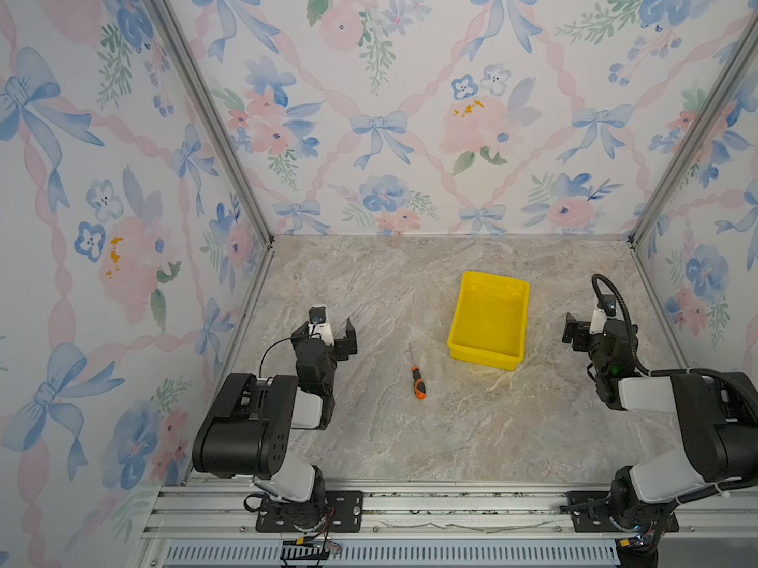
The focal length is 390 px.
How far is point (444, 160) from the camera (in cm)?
105.3
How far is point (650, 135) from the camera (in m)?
0.994
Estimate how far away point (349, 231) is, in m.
1.247
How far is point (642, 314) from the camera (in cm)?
105.2
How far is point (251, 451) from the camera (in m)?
0.451
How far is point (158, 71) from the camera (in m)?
0.777
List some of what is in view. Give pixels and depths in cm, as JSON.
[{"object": "aluminium base rail", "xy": [407, 523], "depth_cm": 74.8}]
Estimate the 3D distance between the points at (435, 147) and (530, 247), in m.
0.429
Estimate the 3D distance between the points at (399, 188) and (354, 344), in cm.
48.6
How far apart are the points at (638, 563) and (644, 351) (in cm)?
45.8
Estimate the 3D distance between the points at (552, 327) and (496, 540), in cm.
50.6
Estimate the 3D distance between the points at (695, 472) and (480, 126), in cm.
82.3
